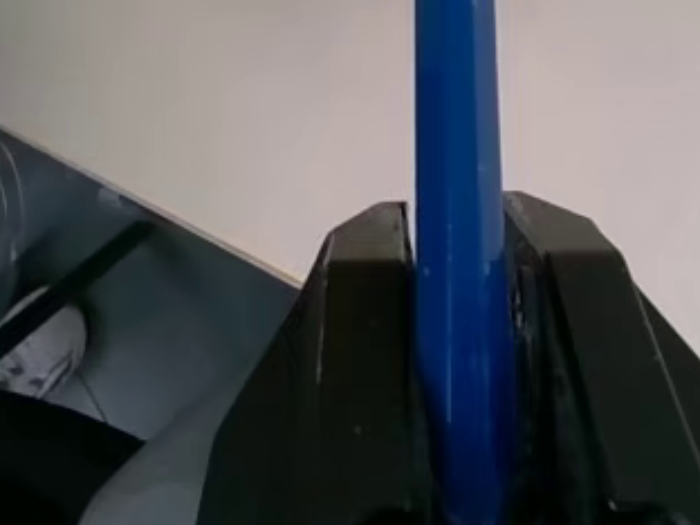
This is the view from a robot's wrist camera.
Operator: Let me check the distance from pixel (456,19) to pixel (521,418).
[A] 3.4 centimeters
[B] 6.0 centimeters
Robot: [A] 3.4 centimeters
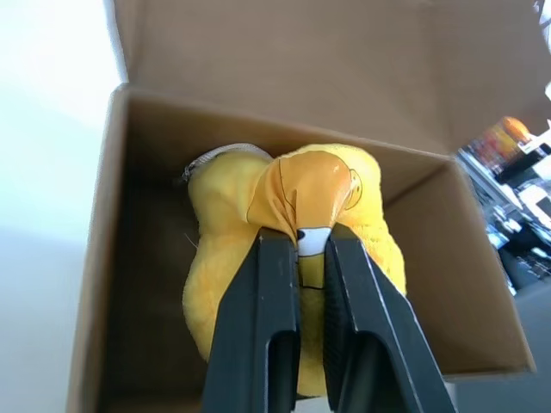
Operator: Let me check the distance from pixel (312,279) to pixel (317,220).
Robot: 1.4 centimeters
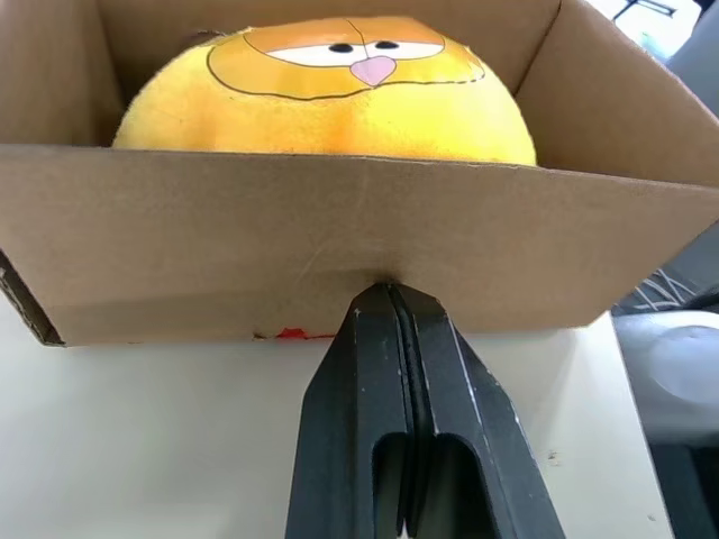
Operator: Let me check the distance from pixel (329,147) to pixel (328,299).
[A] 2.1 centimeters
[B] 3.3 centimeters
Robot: [B] 3.3 centimeters
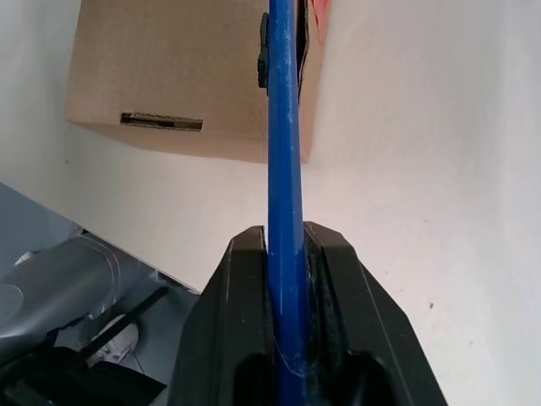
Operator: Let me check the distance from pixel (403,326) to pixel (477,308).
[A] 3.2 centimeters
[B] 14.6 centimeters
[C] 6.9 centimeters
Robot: [B] 14.6 centimeters
